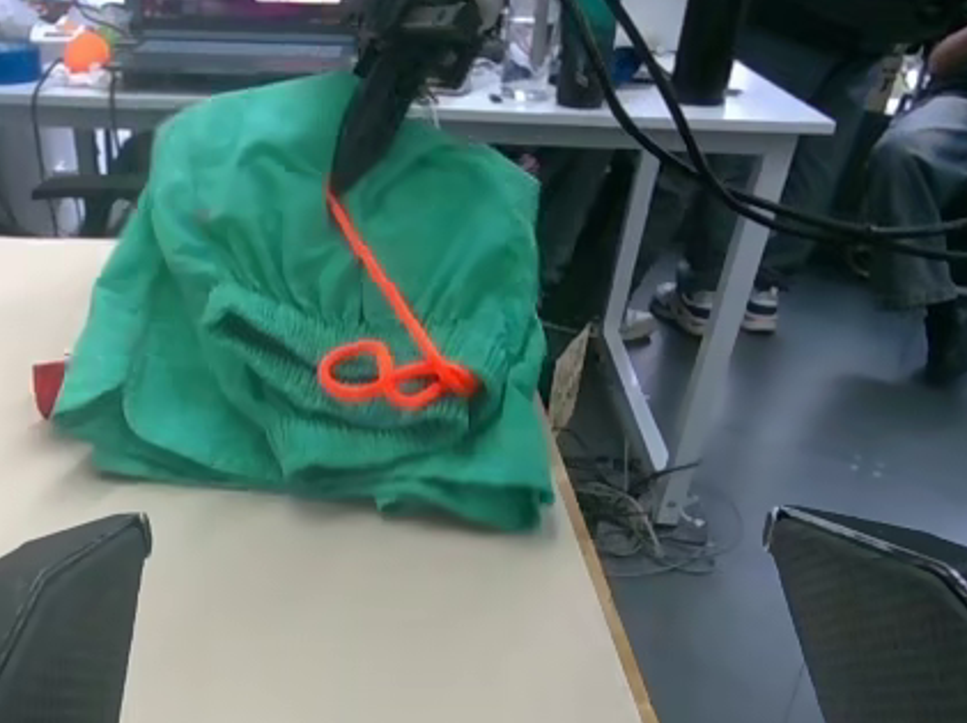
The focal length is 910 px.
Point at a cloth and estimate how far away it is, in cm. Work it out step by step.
Location: (233, 283)
Endpoints: (111, 257), (536, 319)
Apparent size = √((536 - 111)² + (319 - 257)²) = 429 px
True size ≈ 21.3 cm
Depth = focal length · true size / apparent size = 910 · 21.3 / 429 = 45.2 cm
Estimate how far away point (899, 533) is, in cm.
8.4
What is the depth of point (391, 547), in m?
0.38
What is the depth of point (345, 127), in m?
0.44
